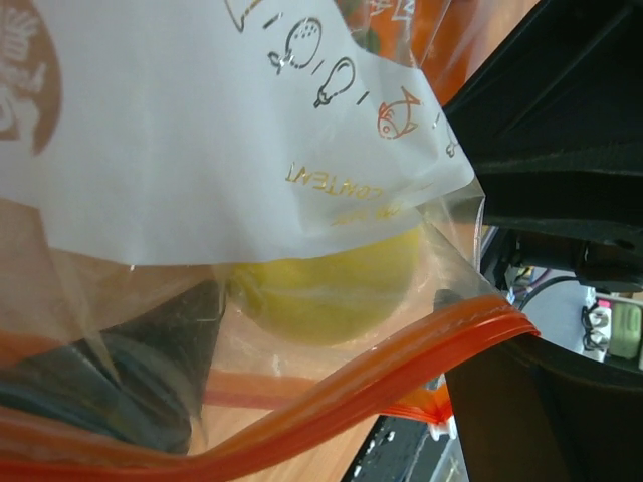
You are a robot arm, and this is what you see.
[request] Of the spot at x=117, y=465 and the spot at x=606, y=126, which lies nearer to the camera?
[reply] the spot at x=117, y=465
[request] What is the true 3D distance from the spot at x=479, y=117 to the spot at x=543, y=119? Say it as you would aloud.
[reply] two centimetres
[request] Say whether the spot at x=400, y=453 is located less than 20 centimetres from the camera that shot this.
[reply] no
